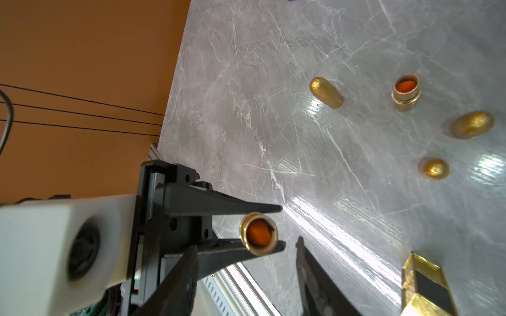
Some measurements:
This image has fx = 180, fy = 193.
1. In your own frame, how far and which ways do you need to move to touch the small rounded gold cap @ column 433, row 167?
Right 15.1 cm, then up 1.4 cm, then forward 6.4 cm.
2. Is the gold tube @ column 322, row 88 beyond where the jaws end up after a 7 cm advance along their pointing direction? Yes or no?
Yes.
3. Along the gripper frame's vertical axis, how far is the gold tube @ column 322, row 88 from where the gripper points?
Up 6.4 cm.
